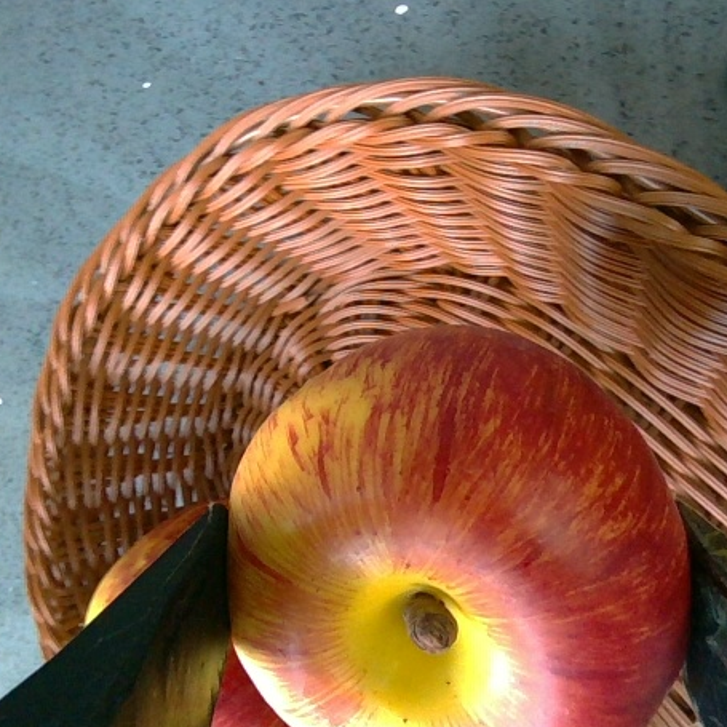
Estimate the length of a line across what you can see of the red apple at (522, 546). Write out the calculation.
Real size ≈ 6.1 cm
Opposite edges: (230, 546), (686, 546)
Size in pixels = 686 − 230 = 456 px
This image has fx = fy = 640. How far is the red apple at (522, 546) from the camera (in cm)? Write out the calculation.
Distance from the camera = focal length × real size ÷ size in pixels = 640 × 6.1 ÷ 456 = 8.6 cm
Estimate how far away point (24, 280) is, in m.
0.339
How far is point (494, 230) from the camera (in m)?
0.177
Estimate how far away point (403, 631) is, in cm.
8.9
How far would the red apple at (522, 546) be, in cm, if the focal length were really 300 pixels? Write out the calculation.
Distance from the camera = focal length × real size ÷ size in pixels = 300 × 6.1 ÷ 456 = 4.0 cm
